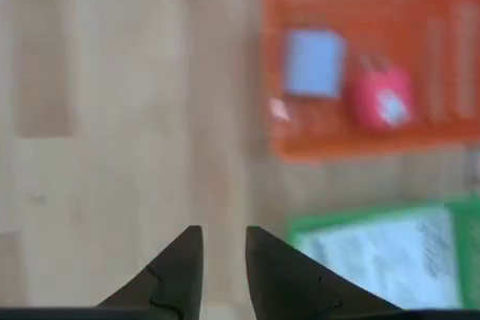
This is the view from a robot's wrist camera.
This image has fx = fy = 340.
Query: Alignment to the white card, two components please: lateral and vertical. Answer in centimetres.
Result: Right 13.0 cm, then down 8.6 cm
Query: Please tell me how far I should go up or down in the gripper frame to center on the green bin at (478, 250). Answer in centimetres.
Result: Down 7.9 cm
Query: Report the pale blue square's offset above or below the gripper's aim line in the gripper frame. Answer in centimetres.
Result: Up 4.7 cm
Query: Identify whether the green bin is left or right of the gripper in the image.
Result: Right
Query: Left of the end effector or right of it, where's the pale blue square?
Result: Right
